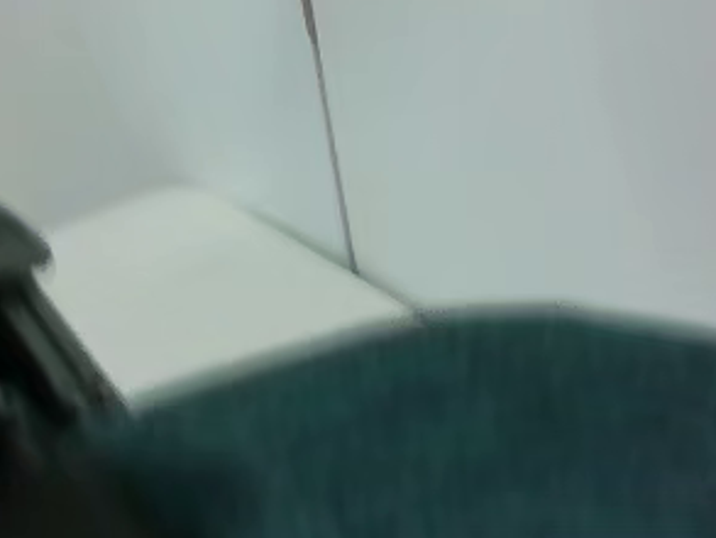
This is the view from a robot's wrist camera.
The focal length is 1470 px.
From the camera's point of view, is pixel [577, 262] or pixel [116, 128] farther away?

Pixel [116, 128].

Who's closer to the camera, pixel [585, 179] or pixel [64, 30]?

Pixel [585, 179].

Roughly how far is pixel [64, 30] from pixel [636, 150] in the actual scene (centimetres)?

44.9 cm.

Camera-to-pixel [211, 204] range (centimetres)?

73.3 cm.

how far apart pixel [651, 316] and pixel [211, 204]
Use centimetres.

31.4 cm.

